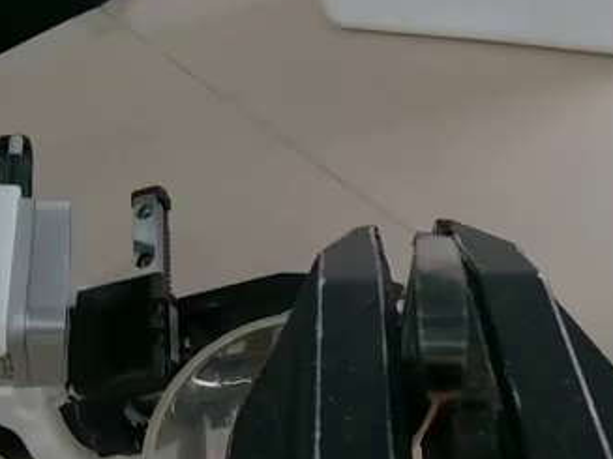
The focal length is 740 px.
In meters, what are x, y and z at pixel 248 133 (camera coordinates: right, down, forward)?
(-0.036, -0.061, 0.473)

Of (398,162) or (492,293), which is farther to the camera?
(398,162)

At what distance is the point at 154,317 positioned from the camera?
0.740 ft

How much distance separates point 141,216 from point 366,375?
211mm

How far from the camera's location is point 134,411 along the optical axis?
0.727ft

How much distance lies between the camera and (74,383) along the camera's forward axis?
0.214 meters

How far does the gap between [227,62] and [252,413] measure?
504mm

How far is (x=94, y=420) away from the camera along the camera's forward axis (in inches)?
8.70

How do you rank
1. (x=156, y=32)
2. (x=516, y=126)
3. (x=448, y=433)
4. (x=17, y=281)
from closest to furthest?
(x=448, y=433), (x=17, y=281), (x=516, y=126), (x=156, y=32)

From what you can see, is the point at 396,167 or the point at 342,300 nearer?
the point at 342,300

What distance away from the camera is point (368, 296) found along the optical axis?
0.075 m

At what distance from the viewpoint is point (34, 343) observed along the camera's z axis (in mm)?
192

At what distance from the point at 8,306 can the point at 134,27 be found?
0.498 meters

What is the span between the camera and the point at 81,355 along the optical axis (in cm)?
22.1

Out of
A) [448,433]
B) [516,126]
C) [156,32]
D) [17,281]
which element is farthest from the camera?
[156,32]

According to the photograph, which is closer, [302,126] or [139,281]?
[139,281]

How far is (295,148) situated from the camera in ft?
1.473

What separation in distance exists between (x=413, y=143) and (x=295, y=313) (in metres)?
0.361

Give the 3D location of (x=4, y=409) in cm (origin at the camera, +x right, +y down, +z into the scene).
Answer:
(-8.2, 4.9, 20.7)

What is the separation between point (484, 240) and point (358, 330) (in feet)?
0.074

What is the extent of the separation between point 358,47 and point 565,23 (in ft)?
0.494

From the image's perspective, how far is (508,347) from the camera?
67 mm

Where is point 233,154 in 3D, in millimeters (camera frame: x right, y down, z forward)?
(-44, -47, 459)
